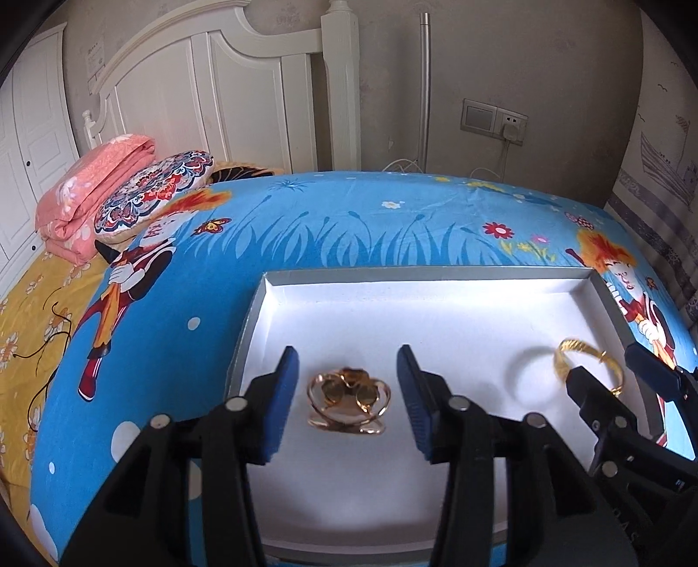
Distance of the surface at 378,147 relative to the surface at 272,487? Approximately 746 millimeters.
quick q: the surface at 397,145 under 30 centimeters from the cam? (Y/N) N.
